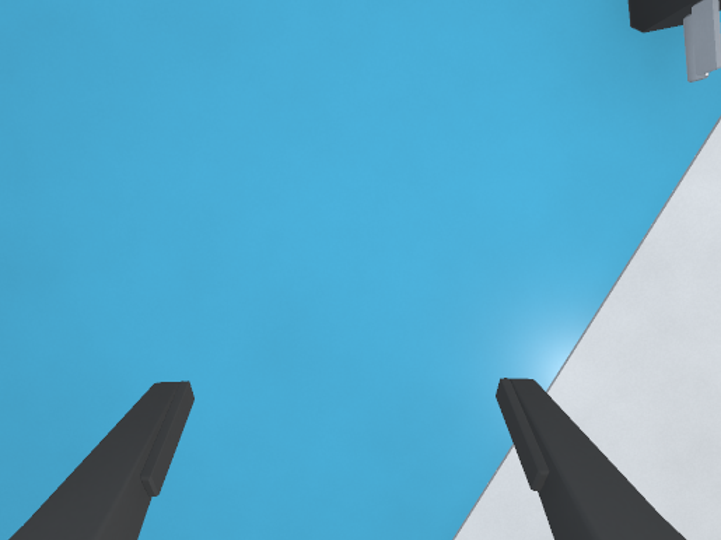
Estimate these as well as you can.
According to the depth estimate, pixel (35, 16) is 0.123 metres from the camera.
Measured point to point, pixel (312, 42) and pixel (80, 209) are 0.089 metres apart.
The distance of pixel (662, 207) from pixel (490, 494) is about 0.112 metres.
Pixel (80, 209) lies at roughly 0.132 metres from the camera.
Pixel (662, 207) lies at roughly 0.138 metres from the camera.
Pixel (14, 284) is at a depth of 0.135 metres.
